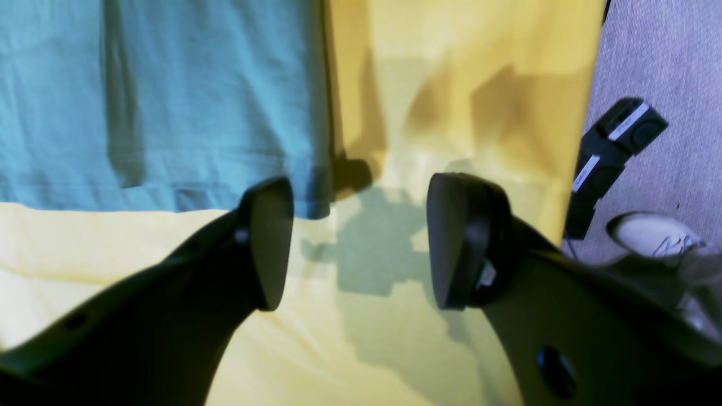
breadth of the white shoe (centimeters) = 11.3
the white shoe at (655, 236) ↔ the black box at (615, 151) distance (centimeters) = 24.7
the T-shirt or the black box in front = T-shirt
